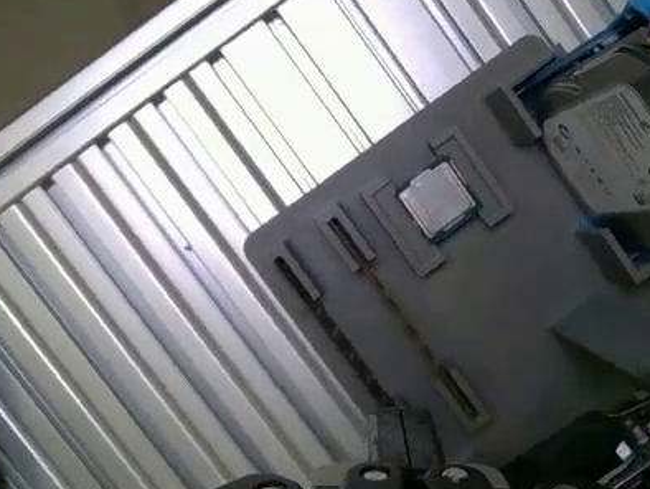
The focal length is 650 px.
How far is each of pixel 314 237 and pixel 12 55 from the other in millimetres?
986

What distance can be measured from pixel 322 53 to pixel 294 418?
0.689 feet

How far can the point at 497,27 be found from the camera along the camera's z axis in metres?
0.367

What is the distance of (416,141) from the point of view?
1.192ft

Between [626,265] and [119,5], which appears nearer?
[626,265]

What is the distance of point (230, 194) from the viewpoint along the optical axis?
375 millimetres

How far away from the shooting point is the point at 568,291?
36.8 centimetres

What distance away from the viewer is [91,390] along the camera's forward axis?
1.250ft

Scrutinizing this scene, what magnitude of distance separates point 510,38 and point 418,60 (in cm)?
5.4

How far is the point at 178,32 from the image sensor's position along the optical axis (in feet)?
1.220

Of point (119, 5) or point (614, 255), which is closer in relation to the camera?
point (614, 255)

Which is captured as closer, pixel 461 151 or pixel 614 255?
pixel 614 255

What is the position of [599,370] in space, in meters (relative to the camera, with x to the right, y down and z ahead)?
(0.160, 0.074, 0.371)

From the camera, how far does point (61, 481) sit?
1.265ft

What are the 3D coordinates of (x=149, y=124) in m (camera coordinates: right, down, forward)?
(-0.099, -0.068, 0.374)

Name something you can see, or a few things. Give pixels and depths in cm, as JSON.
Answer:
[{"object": "gray tray", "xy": [517, 276], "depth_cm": 36.8}, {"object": "silver hard drive", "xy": [632, 151], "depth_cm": 27.3}, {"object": "slatted table", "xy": [155, 261], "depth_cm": 37.8}, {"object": "small square silver processor chip", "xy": [434, 197], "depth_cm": 35.5}]

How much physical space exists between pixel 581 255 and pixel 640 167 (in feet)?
0.325

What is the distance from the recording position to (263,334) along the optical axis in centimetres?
37.9
